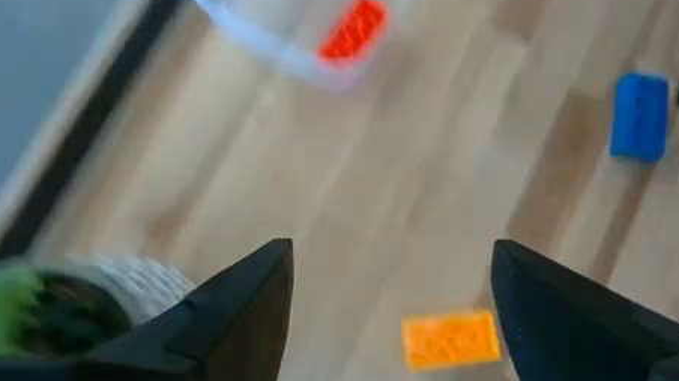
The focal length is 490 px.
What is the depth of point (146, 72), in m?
0.39
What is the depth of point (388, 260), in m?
0.36
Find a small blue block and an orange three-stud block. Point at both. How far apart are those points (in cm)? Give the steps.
Small blue block: pixel (642, 101), depth: about 36.8 cm
Orange three-stud block: pixel (448, 339), depth: about 33.7 cm
Offset in the image plane: about 23.0 cm
Depth offset = 36.8 - 33.7 = 3.1 cm
Straight-line distance = sqrt(offset in the image plane^2 + depth offset^2) = sqrt(23.0^2 + 3.1^2) = 23.2 cm
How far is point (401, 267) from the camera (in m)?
0.36
